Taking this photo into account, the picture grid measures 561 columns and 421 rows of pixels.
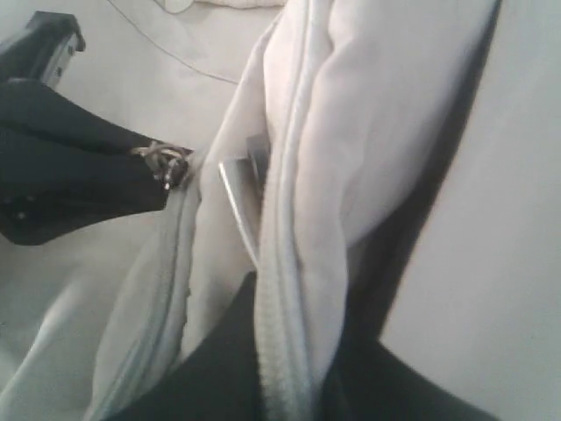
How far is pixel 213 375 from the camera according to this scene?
72 mm

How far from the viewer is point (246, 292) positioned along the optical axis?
104mm

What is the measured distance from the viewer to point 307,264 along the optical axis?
8.8 centimetres

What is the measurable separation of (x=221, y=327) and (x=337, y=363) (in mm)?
26

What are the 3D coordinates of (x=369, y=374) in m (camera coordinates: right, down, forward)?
(0.015, 0.030, 0.071)

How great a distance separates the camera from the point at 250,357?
0.257 ft

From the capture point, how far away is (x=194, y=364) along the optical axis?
7.6cm

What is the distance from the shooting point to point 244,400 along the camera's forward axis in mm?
65

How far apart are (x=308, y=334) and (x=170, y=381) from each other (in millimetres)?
26

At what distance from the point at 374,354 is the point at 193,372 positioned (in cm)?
3.2

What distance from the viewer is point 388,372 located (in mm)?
72

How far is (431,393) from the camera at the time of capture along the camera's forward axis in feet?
0.21

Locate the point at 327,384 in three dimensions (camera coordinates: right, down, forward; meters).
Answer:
(0.008, 0.032, 0.071)

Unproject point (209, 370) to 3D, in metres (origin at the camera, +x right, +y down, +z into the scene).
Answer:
(-0.012, 0.030, 0.074)

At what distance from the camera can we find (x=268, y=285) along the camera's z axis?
86mm
